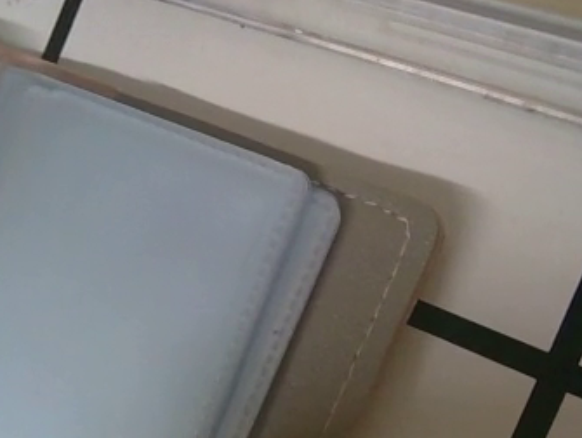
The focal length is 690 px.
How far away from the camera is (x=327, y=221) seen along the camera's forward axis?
0.099 meters

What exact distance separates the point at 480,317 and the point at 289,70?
48 millimetres

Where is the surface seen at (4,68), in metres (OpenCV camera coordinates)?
(-0.052, -0.027, 0.121)

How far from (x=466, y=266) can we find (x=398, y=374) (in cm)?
1.8

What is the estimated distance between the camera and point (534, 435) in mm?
94

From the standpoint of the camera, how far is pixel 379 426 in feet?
0.325

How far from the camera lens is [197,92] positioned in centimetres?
11.6

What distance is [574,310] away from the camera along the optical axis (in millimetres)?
95

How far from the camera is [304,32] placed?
11.2 centimetres

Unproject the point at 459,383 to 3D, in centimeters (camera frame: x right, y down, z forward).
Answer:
(2.3, 2.3, 9.7)

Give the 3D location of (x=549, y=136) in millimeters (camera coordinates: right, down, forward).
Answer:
(36, -11, 100)

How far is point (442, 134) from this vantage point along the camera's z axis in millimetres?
104

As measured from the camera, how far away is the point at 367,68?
10.9cm

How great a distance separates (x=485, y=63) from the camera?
0.103m

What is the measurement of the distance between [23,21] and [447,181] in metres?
0.085

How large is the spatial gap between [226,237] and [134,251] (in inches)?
0.60

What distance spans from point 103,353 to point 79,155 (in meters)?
0.033
